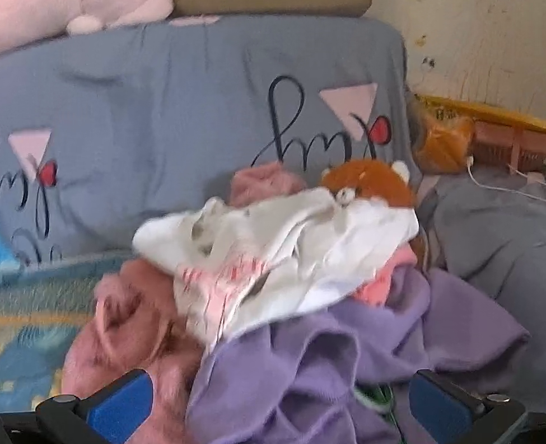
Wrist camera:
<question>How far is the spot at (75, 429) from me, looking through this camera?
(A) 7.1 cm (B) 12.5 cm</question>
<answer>(A) 7.1 cm</answer>
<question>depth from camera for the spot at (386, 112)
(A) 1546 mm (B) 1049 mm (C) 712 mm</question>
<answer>(C) 712 mm</answer>
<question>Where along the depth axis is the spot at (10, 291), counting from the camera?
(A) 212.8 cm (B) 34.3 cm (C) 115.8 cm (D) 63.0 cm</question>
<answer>(D) 63.0 cm</answer>
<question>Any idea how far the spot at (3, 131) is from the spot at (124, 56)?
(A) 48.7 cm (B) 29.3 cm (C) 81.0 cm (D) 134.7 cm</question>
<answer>(B) 29.3 cm</answer>
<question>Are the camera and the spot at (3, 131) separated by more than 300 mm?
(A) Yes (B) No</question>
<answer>(A) Yes</answer>
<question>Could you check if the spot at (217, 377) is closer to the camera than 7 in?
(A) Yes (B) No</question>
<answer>(B) No</answer>
